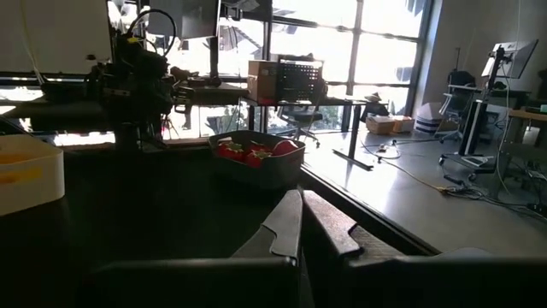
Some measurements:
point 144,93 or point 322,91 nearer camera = point 144,93
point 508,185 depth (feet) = 9.3
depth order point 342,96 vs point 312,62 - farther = point 342,96
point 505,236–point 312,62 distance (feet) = 6.8
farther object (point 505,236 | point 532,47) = point 532,47
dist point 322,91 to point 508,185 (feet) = 7.1
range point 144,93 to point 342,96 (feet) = 9.5
